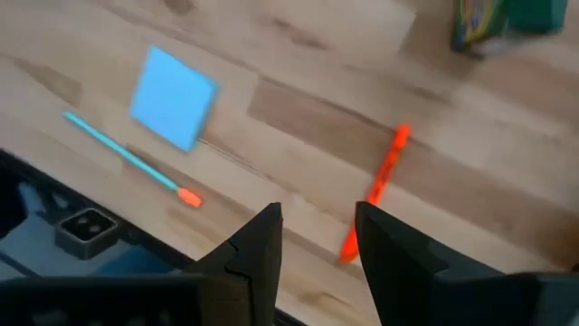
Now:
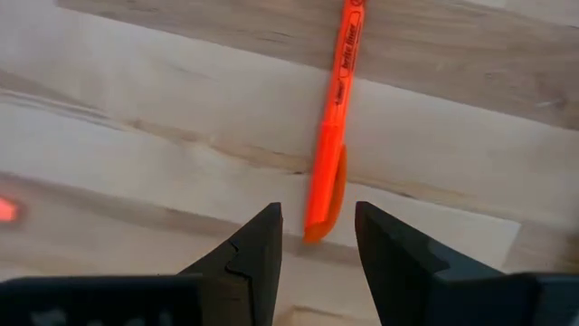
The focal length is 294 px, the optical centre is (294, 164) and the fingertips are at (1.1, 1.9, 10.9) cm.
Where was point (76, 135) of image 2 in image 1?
[239, 174]
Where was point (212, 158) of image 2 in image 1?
[302, 203]
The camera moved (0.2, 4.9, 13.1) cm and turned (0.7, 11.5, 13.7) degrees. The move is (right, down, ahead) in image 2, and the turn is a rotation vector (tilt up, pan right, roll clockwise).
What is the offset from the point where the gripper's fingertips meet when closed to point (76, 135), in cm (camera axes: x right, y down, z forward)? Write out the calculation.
Match in image 1: (239, 174)
Lens distortion: small
Without the rotation = (239, 174) rotated by (-0.7, -11.5, -13.7) degrees = (180, 199)
Disparity in x = 180 - 76 = 104 px
Pixels from centre = 180 - 294 = -114 px
Depth = (focal length * move right - pixels from centre * move ahead) / disparity = (294 * 0.2 - (-114) * 13.1) / 104 = (58.8 - (-1493.4)) / 104 = 1552.2 / 104 = 14.9 cm
Right of the camera ~ -11.2 cm
Down from the camera ~ -1.5 cm
Offset = (right, down, depth) - fingertips = (-11.2, -1.5, 14.9) - (1.1, 1.9, 10.9) = (-12.3, -3.4, 4.0) cm
Would the fingertips close on that exact spot? no
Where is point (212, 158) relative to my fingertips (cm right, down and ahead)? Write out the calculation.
Match in image 1: (302, 203)
Lens distortion: small
Without the rotation = (302, 203) rotated by (-0.7, -11.5, -13.7) degrees = (253, 211)
Disparity in y = 211 - 158 = 53 px
Pixels from centre = 211 - 164 = 47 px
Depth = (focal length * move down - pixels from centre * move ahead) / disparity = (294 * 4.9 - 47 * 13.1) / 53 = (1440.6 - 615.7) / 53 = 824.9 / 53 = 15.6 cm
Right of the camera = (x - centre x) * depth / focal length = (212 - 294) * 15.6 / 294 = -4.4 cm
Down from the camera = (y - centre y) * depth / focal length = (158 - 164) * 15.6 / 294 = -0.3 cm
Offset = (right, down, depth) - fingertips = (-4.4, -0.3, 15.6) - (1.1, 1.9, 10.9) = (-5.5, -2.2, 4.7) cm
Would the fingertips close on that exact spot? no
